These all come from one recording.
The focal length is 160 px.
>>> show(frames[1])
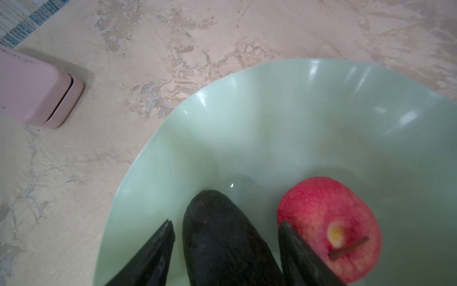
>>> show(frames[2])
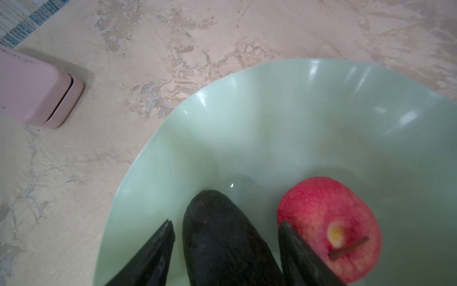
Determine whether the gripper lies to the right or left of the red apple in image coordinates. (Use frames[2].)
Left
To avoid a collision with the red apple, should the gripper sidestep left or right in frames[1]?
Left
